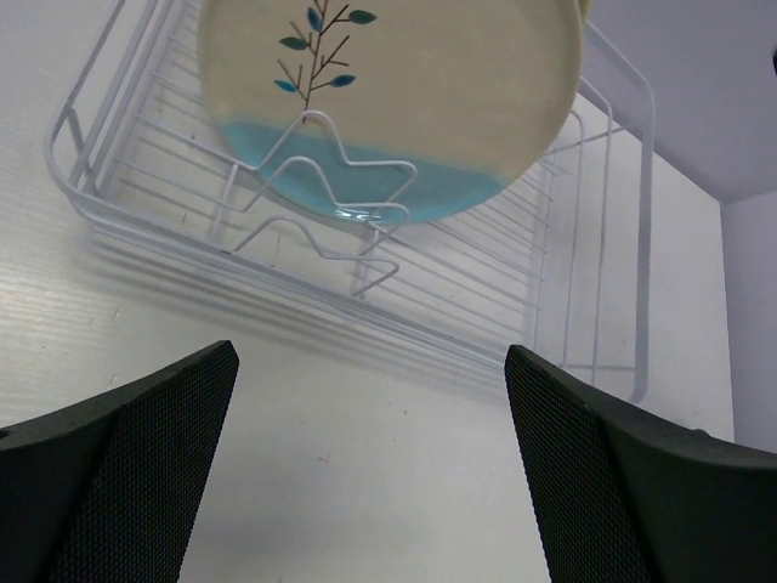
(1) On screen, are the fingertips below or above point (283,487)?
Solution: above
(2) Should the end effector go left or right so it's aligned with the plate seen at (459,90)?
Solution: right
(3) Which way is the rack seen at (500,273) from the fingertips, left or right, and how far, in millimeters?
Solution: right: 112 mm
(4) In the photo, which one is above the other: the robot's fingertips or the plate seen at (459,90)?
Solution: the plate seen at (459,90)
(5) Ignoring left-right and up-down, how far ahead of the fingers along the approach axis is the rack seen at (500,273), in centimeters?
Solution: 22.5 cm
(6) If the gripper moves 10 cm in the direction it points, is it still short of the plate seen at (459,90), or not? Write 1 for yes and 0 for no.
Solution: 1
